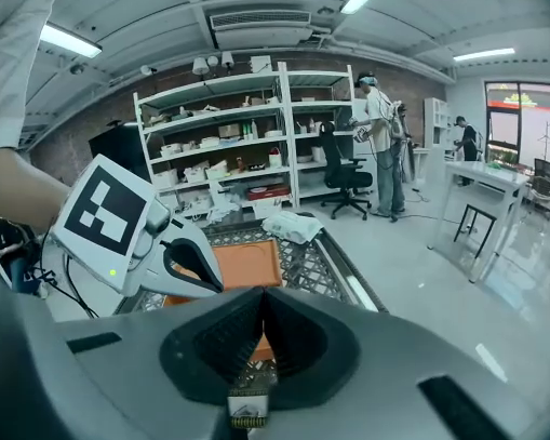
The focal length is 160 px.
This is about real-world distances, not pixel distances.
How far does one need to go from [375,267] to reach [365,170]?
1.80 metres

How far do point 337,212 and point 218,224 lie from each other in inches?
61.84

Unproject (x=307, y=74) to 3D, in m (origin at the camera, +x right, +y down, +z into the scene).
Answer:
(0.465, -1.915, 1.681)

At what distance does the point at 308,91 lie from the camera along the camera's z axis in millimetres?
2257

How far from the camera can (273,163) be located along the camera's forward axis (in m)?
2.26

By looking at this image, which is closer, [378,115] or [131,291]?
[131,291]

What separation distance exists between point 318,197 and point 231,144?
1613 mm

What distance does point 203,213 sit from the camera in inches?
88.86

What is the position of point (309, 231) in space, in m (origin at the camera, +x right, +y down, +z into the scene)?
(0.107, 0.037, 0.503)

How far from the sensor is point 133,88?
175.5cm

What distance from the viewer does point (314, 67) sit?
210.3 cm

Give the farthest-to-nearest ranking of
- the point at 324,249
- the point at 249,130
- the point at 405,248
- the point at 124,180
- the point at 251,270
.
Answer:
the point at 249,130 → the point at 405,248 → the point at 324,249 → the point at 251,270 → the point at 124,180

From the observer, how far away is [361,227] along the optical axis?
1.77 meters

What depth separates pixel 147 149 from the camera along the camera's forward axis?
1780mm

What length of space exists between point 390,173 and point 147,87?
397.3 cm

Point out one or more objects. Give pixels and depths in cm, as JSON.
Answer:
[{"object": "box", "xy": [243, 262], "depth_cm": 35.8}]

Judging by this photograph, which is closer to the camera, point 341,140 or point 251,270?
point 251,270

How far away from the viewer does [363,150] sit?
227.2 cm
